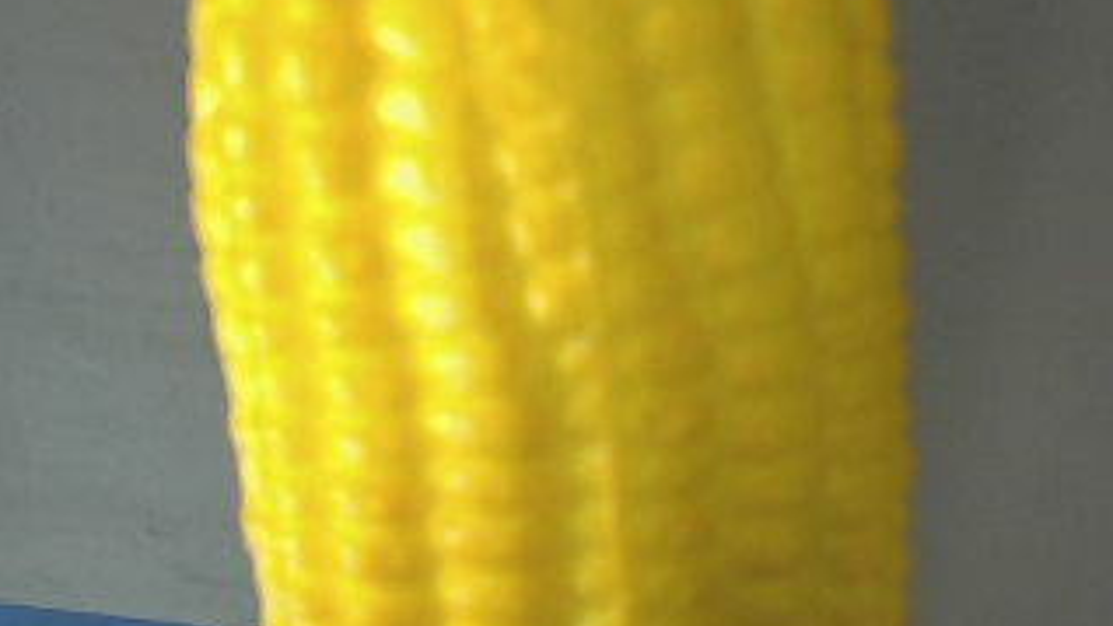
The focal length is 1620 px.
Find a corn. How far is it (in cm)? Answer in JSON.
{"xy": [540, 85], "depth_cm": 10.4}
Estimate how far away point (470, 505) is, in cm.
11.1
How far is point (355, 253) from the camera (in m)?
0.109
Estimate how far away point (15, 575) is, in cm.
37.6
